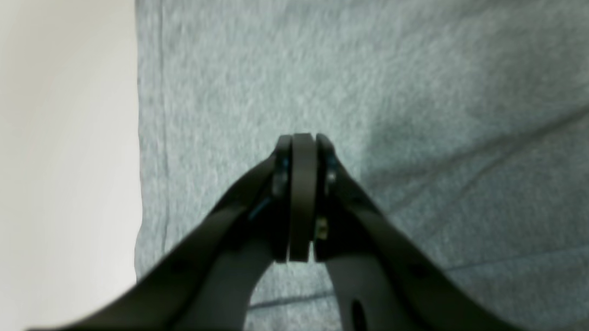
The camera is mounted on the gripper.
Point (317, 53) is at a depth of 22.5 centimeters.
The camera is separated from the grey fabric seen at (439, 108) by 21.5 centimeters.
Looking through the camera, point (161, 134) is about 21.5 centimeters away.
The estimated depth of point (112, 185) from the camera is 21.1 centimeters.
